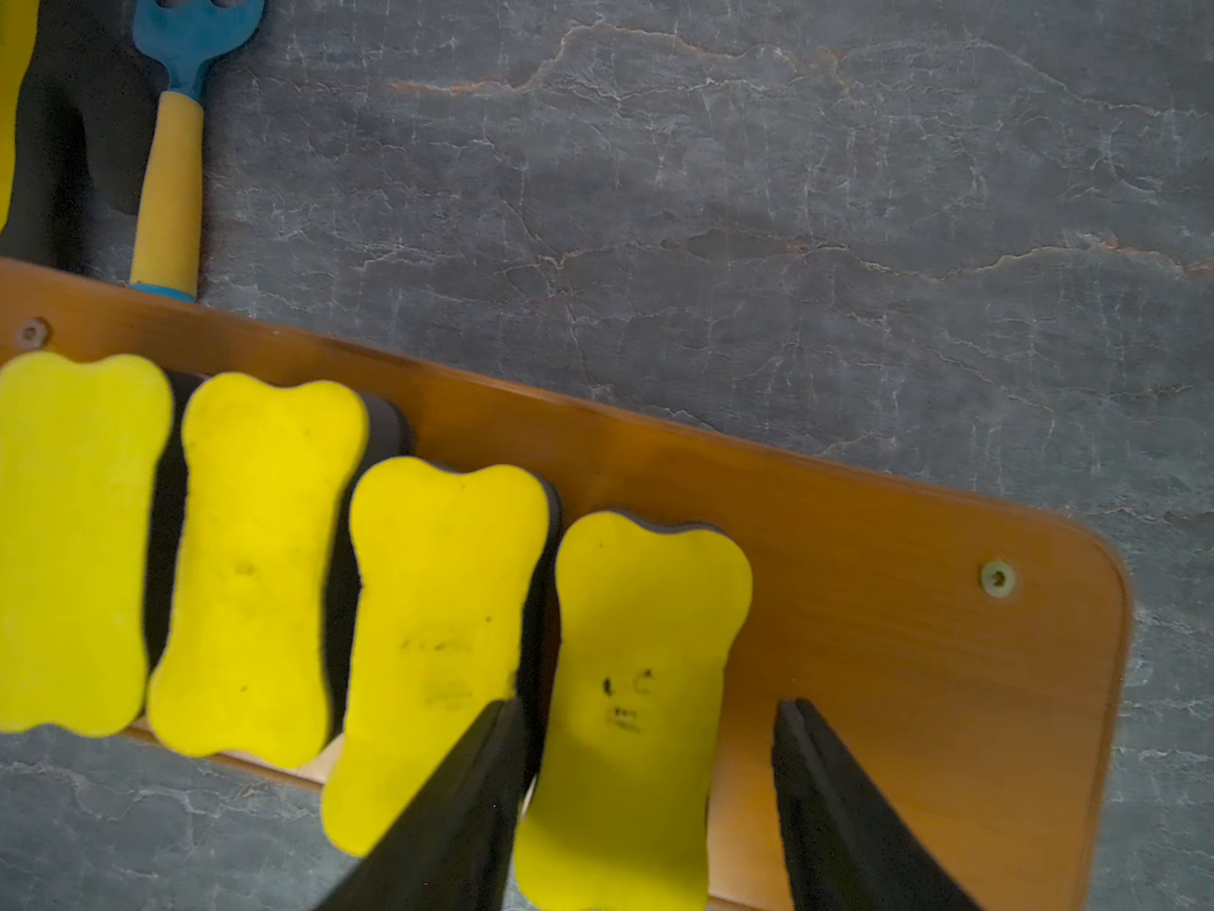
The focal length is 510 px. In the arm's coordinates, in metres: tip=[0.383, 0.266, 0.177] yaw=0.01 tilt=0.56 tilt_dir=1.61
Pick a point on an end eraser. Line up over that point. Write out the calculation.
End eraser: pixel (646, 600)
Spot straight below the gripper: (646, 735)
Error right in the image ≈ 0.000 m
Error up in the image ≈ 0.023 m
Image right, in the arm's axes = (cos(yaw), sin(yaw)) = (cos(0.01), sin(0.01)) = (1.000, 0.010)
Image up, in the arm's axes = (-sin(yaw), cos(yaw)) = (-0.010, 1.000)
Move = error right * image right + error up * image up = 0.000 * (1.000, 0.010) + 0.023 * (-0.010, 1.000) = (0.000, 0.023) m
New position = tip + move = (0.383, 0.266) + (0.000, 0.023) = (0.383, 0.289) m
Distance to move = sqrt(0.000^2 + 0.023^2) = 0.023 m
Lined up before the move (within 0.02 m)? 0.023 >= 0.02, so no
